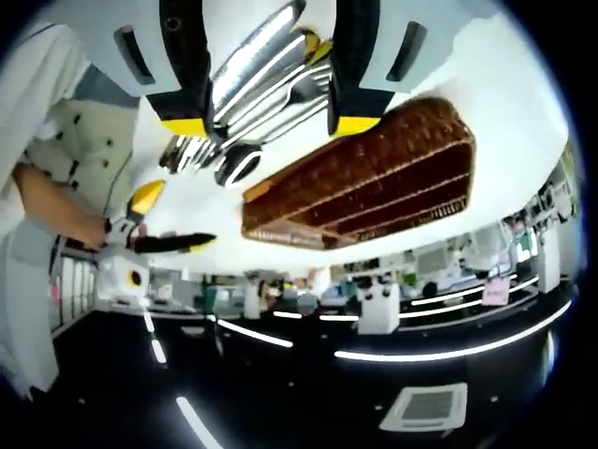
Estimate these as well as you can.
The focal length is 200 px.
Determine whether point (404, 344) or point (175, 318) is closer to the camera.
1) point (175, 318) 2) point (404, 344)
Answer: 2)
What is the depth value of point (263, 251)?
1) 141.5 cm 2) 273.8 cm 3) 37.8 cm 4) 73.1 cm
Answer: 4)
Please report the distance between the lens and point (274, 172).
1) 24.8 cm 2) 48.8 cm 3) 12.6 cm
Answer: 1)
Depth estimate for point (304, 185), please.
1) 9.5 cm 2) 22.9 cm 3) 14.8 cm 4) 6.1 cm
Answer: 2)
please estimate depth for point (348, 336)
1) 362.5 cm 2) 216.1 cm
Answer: 1)
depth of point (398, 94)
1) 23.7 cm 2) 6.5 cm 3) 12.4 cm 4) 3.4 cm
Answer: 3)
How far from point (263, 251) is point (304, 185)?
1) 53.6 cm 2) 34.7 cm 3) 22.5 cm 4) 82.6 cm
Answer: 1)
